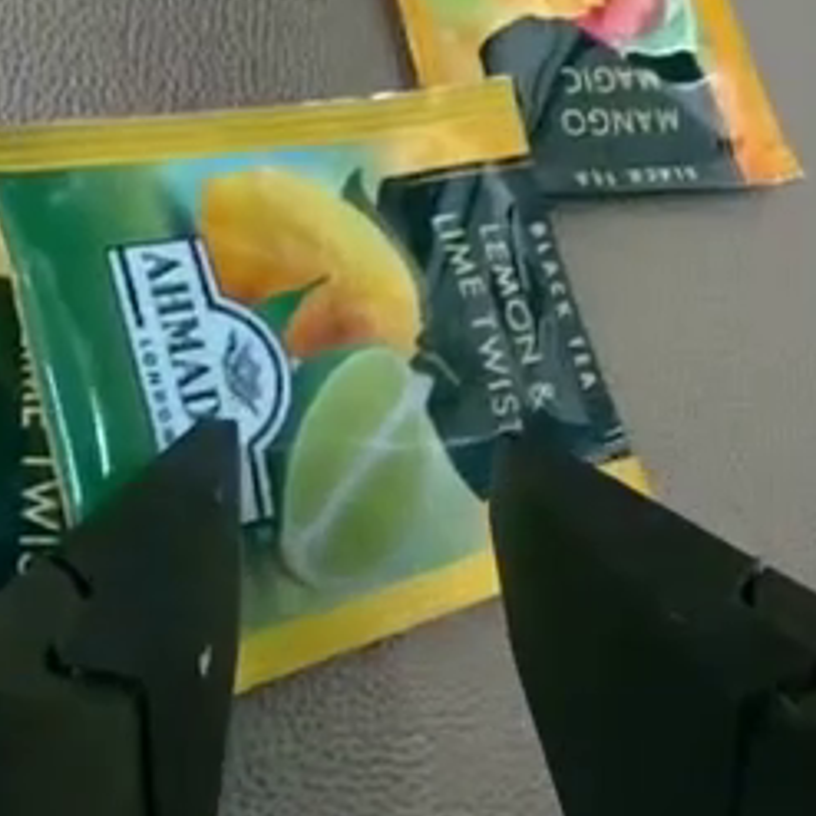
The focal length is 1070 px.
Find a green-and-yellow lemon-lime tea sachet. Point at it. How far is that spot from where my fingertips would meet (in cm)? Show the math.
Where the fingertips would meet: pixel (382, 474), depth ≈ 11.0 cm
Green-and-yellow lemon-lime tea sachet: pixel (285, 262), depth ≈ 13.2 cm
Forward = object depth - fingertip depth = 13.2 - 11.0 = 2.2 cm
Right of the fingertips ≈ -1.0 cm
Down from the fingertips ≈ -2.2 cm
Straight-line distance = √(forward² + right² + down²) = √(2.2² + (-1.0)² + (-2.2)²) = 3.3 cm
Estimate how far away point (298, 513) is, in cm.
12.2
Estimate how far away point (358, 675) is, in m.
0.12
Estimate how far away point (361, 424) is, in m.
0.13
